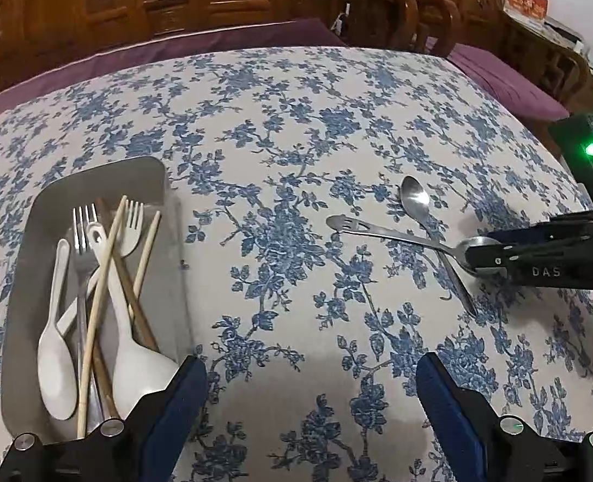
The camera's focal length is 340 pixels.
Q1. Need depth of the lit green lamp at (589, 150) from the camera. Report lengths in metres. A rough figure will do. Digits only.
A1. 0.13

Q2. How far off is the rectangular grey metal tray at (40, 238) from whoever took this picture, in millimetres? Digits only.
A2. 216

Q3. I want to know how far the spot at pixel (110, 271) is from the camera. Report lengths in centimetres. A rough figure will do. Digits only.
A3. 23

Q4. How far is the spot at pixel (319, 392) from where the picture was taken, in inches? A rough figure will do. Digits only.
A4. 8

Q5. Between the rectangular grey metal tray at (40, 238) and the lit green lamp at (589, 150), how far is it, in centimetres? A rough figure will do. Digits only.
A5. 39

